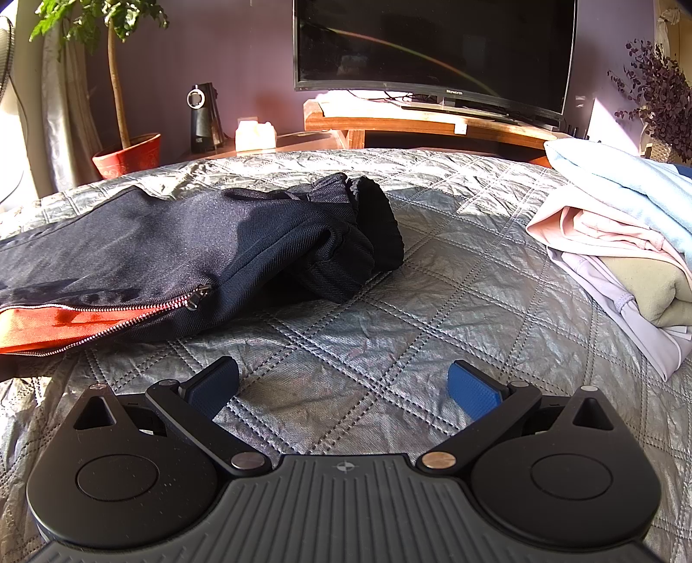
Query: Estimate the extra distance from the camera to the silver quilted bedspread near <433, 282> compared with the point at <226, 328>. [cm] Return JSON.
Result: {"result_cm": 3.6}
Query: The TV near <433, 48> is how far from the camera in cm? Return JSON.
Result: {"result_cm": 79.9}
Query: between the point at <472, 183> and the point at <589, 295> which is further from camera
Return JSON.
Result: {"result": "point at <472, 183>"}
